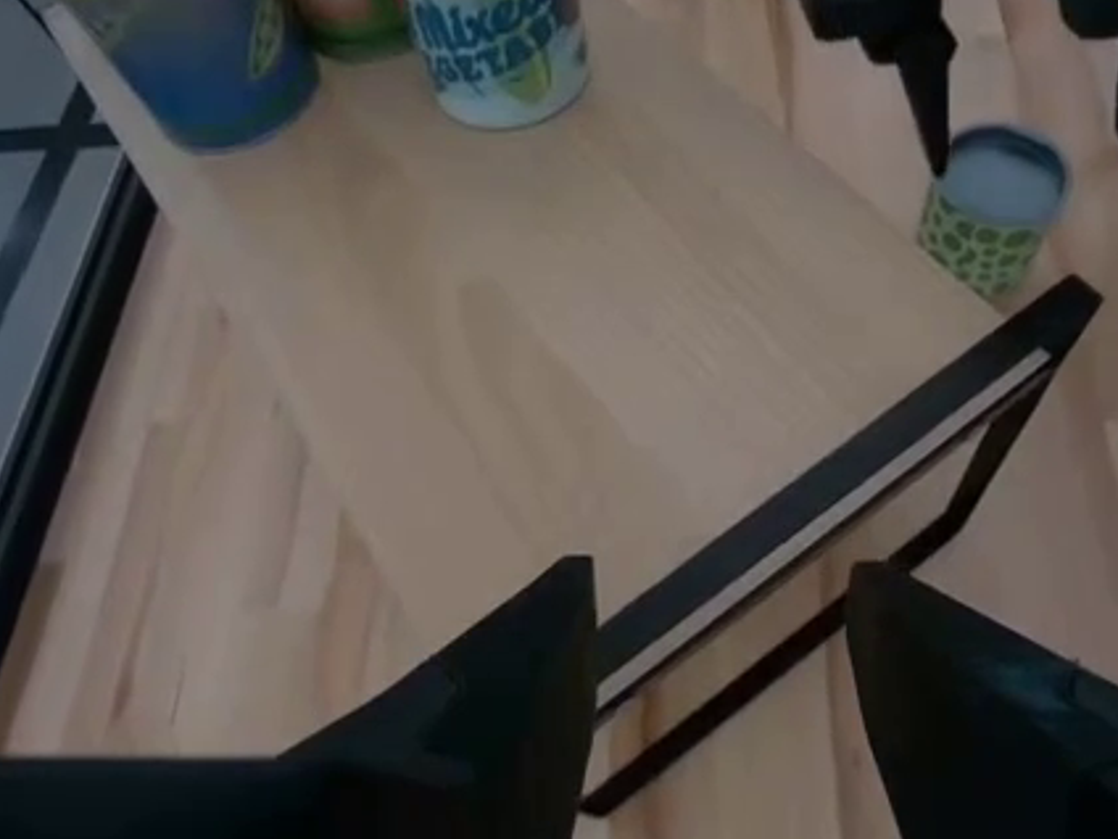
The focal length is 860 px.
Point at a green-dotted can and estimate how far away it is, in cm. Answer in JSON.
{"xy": [1000, 191], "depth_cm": 40.5}
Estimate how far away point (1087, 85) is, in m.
0.499
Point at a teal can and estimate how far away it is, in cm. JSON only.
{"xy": [201, 40], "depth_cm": 29.1}
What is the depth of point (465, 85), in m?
0.305
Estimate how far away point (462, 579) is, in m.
0.242
